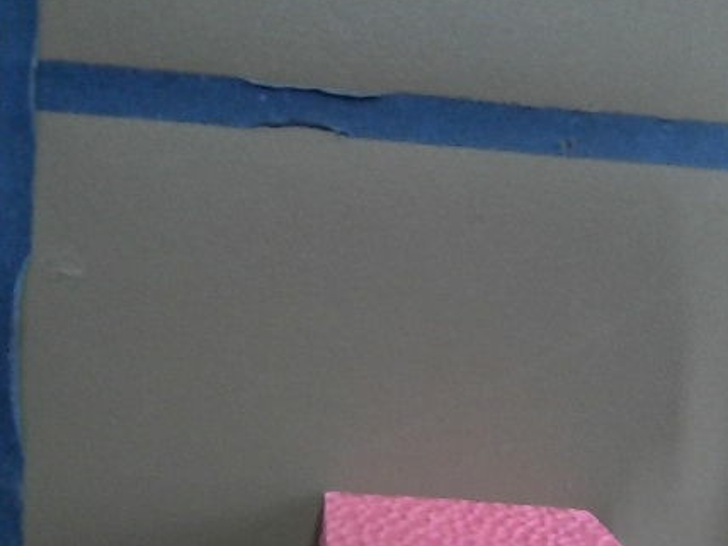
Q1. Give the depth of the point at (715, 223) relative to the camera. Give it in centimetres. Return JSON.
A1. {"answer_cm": 17.3}

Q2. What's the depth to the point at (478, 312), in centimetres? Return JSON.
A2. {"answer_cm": 17.2}

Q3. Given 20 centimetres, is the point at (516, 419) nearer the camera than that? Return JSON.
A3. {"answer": true}

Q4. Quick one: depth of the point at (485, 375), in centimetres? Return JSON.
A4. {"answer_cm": 17.3}

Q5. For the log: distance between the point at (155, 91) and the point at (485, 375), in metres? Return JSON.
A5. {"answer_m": 0.092}

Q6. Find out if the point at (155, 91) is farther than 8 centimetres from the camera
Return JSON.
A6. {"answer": true}

